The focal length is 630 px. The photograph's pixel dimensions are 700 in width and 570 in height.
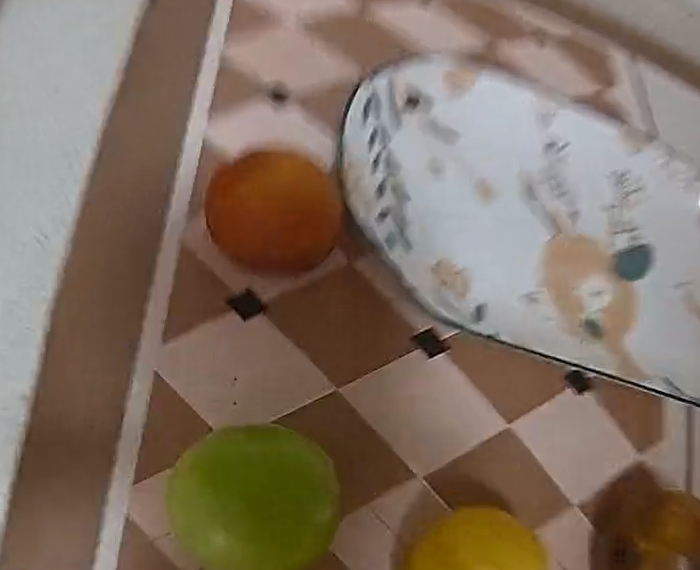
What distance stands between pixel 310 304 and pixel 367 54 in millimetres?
161

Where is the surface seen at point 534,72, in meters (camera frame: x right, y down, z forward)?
(0.124, -0.138, 0.376)

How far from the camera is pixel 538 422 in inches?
10.98

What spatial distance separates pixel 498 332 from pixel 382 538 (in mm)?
102

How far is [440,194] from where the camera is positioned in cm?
30.3

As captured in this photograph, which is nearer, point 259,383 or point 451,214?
point 259,383

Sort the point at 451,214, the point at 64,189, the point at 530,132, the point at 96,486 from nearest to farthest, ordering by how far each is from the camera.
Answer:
the point at 96,486 → the point at 64,189 → the point at 451,214 → the point at 530,132

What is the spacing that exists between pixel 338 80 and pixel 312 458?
0.21 meters

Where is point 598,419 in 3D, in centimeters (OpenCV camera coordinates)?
(12.6, 5.8, 28.9)

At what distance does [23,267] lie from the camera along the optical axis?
9.70 inches

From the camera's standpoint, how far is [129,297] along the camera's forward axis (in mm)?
252

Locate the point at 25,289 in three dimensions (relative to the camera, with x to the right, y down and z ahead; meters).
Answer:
(-0.137, -0.002, 0.243)

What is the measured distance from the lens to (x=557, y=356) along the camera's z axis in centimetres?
28.0

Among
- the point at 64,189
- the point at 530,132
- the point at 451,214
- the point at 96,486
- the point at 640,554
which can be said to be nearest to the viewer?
the point at 96,486

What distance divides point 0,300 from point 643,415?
1.034ft

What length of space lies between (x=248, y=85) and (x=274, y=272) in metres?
0.12

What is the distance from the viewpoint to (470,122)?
32.3 centimetres

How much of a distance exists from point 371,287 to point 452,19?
0.679 feet

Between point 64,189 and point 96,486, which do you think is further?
point 64,189

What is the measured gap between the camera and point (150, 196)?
0.27 meters

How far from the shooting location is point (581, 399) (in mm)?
290

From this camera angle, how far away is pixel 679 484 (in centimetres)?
29.1
